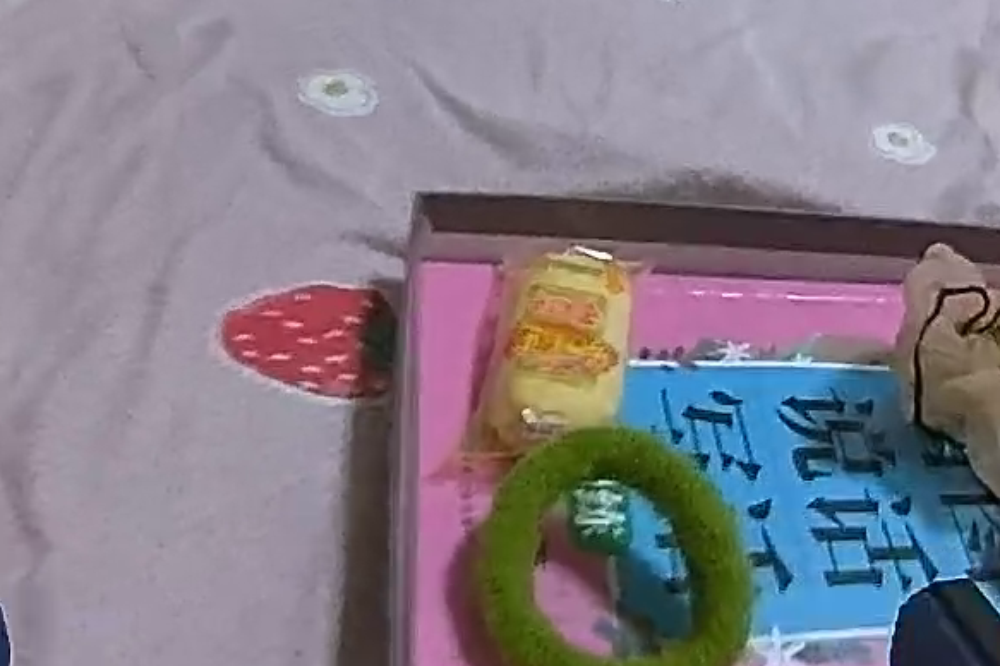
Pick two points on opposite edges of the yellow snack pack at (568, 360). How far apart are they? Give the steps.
True size: about 4.2 cm
Edges: (493, 345), (624, 371)
Apparent size = sqrt((624 - 493)^2 + (371 - 345)^2) = 134 px
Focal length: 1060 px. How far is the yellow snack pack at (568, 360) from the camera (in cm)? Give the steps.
Depth = focal length * true size / apparent size = 1060 * 4.2 / 134 = 33.2 cm
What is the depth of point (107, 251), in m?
0.39
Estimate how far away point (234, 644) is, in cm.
26.8
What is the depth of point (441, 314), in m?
0.37
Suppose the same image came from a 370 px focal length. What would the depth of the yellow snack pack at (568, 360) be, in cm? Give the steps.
Depth = focal length * true size / apparent size = 370 * 4.2 / 134 = 11.6 cm
